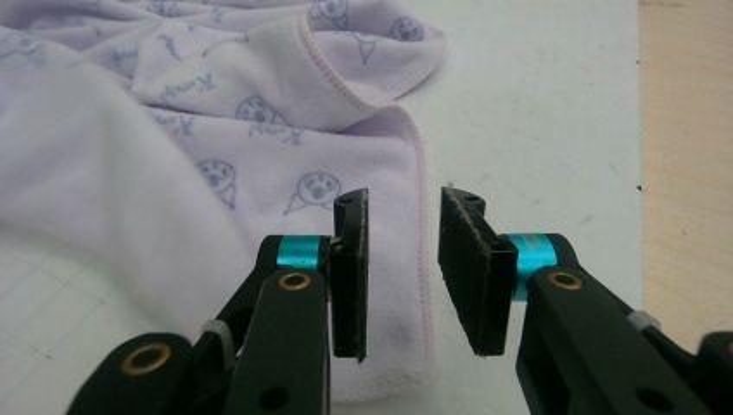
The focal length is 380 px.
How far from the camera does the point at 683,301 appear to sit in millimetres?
154

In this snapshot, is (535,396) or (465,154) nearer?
(535,396)

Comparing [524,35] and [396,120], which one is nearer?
[396,120]

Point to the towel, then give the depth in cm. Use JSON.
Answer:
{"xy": [130, 130], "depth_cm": 17.1}

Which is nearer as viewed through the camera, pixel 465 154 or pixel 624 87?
pixel 465 154

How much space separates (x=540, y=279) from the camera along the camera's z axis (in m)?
0.069

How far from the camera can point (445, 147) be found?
7.99 inches

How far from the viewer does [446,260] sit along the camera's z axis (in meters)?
0.101

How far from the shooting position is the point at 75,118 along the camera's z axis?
17.8 centimetres

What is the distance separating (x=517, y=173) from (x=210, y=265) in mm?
149

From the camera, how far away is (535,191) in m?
0.183

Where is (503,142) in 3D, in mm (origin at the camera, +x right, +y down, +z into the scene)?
(75, -35, 205)

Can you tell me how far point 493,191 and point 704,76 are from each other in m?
0.227

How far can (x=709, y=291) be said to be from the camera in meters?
0.157

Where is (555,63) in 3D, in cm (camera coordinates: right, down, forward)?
(13.0, -9.9, 25.6)

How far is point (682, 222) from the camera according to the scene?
0.189 meters

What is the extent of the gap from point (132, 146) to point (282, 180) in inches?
2.67

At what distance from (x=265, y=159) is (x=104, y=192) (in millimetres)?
72
